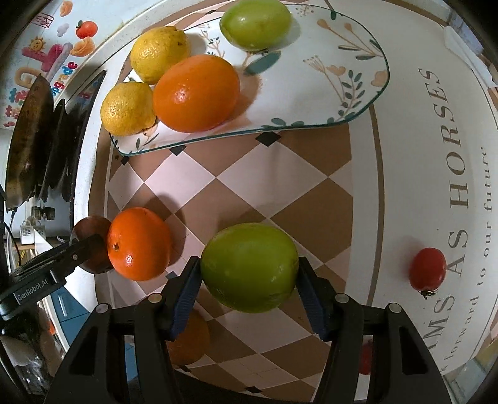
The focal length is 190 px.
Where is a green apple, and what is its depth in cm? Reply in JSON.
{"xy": [249, 264], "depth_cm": 8.9}
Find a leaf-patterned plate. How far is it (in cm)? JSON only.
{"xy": [329, 69], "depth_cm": 11.0}
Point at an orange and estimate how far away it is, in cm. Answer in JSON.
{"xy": [196, 96], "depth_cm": 9.4}
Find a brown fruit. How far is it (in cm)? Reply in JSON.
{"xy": [89, 226], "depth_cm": 13.1}
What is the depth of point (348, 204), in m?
0.116
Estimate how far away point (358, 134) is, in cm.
11.3
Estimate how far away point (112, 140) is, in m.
0.151
